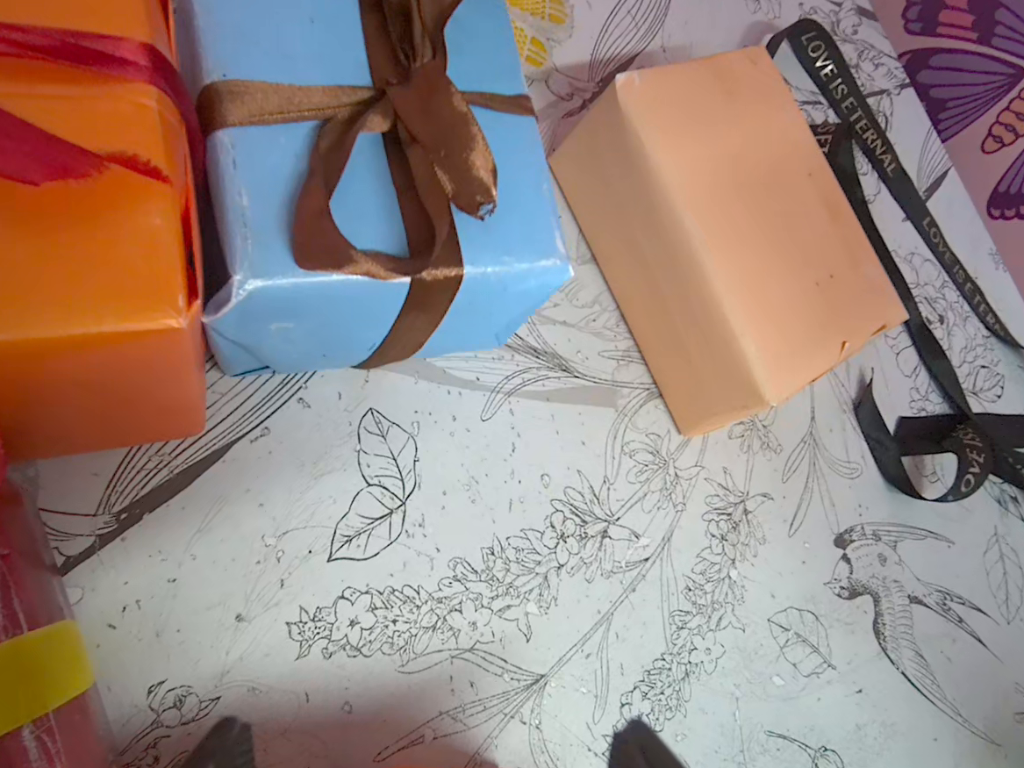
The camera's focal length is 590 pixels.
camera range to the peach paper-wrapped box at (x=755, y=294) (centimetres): 28.6
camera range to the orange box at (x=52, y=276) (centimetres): 13.6
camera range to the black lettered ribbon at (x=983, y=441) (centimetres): 37.7
